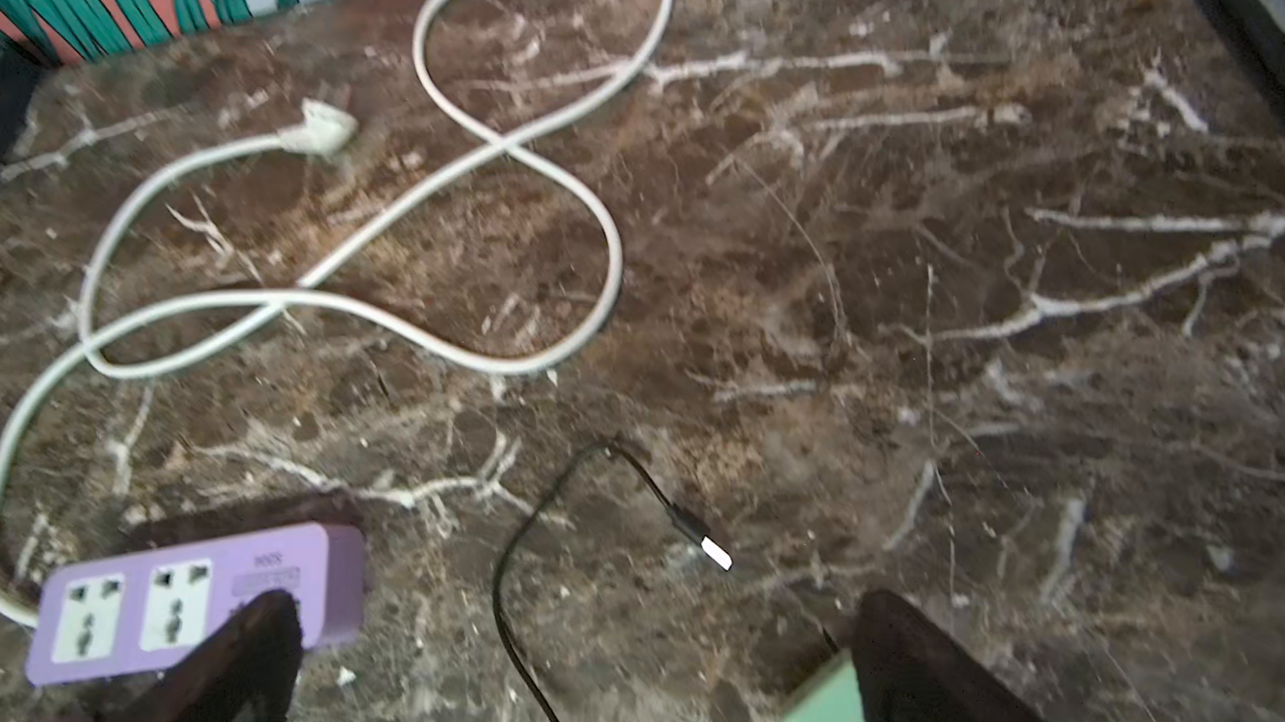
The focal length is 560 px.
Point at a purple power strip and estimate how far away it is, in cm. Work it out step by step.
Location: (128, 610)
Edges: (39, 623), (362, 578)
Size in the image = sqrt((362 - 39)^2 + (623 - 578)^2) = 326 px
True size ≈ 16.3 cm
Depth = focal length * true size / size in the image = 560 * 16.3 / 326 = 28.0 cm
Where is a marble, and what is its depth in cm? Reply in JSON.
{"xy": [990, 348], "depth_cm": 26.2}
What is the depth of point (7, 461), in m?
0.354
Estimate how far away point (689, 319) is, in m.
0.298
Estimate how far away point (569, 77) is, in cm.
37.9
